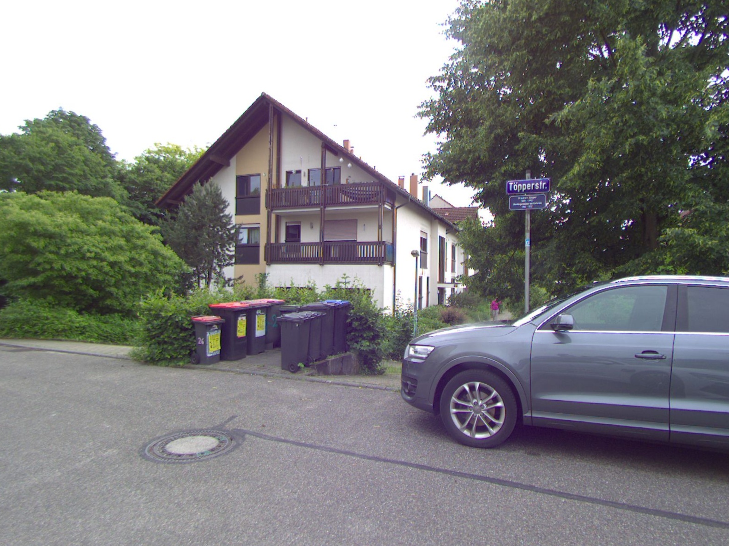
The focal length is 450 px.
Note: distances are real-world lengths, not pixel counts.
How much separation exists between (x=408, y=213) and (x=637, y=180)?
20.0m

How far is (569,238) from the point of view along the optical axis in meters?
9.25

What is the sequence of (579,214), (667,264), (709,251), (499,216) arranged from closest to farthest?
(709,251), (667,264), (579,214), (499,216)

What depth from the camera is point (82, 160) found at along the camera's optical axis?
32216mm

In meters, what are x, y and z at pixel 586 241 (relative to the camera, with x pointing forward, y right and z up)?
(9.19, 4.43, 0.61)

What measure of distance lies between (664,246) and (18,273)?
16.6 m

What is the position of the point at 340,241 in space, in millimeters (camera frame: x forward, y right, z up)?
(22486, -1180, 1478)

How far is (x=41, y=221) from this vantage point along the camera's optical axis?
12481 mm

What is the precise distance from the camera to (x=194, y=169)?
26.2 meters

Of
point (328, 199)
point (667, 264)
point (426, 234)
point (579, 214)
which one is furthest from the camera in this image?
point (426, 234)

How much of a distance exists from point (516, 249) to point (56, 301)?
1353 centimetres

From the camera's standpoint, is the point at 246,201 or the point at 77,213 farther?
the point at 246,201

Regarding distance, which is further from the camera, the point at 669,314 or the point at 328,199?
the point at 328,199

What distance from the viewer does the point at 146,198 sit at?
3918 centimetres

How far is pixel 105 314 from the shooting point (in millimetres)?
14077

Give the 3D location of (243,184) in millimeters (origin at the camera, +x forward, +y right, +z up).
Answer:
(30056, -8036, 5675)

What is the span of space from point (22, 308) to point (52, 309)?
0.69 m

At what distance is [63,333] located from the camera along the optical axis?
1267cm

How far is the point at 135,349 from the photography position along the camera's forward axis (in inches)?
351

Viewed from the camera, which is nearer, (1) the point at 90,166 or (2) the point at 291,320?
(2) the point at 291,320

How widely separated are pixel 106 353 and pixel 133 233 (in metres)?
6.74

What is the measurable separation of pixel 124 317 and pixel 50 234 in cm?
321

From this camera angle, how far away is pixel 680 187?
6393 mm
